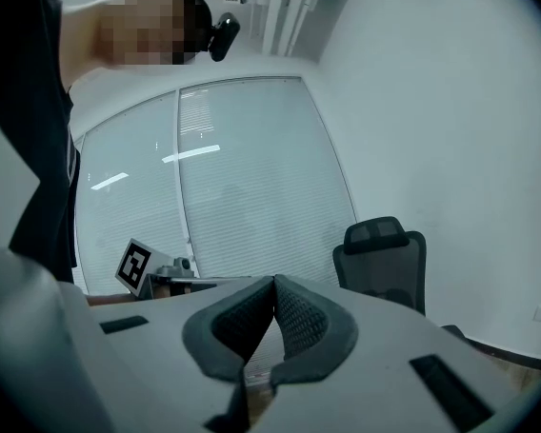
Point to the chair, then give the depth in cm. Don't guess: give "none" if it isn't shown.

(388, 257), 63.3 centimeters

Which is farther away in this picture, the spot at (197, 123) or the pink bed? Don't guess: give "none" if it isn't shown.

none

